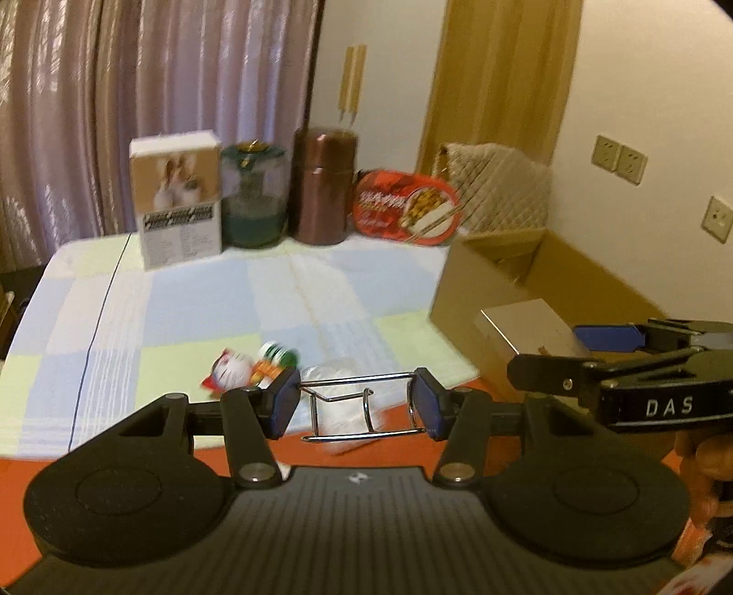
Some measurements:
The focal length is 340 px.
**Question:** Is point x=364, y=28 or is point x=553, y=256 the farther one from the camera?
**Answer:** That would be point x=364, y=28.

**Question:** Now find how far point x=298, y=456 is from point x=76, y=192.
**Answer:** Around 142.8 centimeters, point to point.

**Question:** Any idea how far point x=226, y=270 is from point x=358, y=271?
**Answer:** Estimated: 20.7 centimeters.

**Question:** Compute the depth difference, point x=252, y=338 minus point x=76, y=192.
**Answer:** I'd say -61.6 centimeters.

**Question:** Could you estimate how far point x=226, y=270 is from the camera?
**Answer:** Maybe 48.9 centimeters.

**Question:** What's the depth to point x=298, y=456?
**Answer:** It's about 27.6 centimeters away.

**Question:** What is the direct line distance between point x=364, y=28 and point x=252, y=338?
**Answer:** They're about 93.6 centimeters apart.

